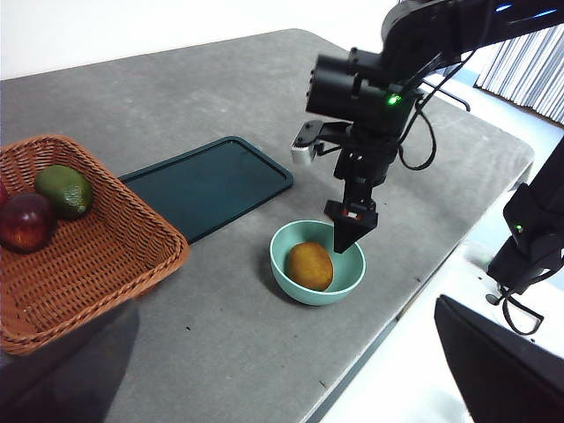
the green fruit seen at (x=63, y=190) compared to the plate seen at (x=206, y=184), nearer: The green fruit
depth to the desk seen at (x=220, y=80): 900 millimeters
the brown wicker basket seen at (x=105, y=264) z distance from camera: 474 millimeters
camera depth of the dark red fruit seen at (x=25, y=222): 436 millimeters
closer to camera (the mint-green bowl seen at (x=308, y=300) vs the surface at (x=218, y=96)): The mint-green bowl seen at (x=308, y=300)
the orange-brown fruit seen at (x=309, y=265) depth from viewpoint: 486 millimeters
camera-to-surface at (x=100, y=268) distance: 469 millimeters
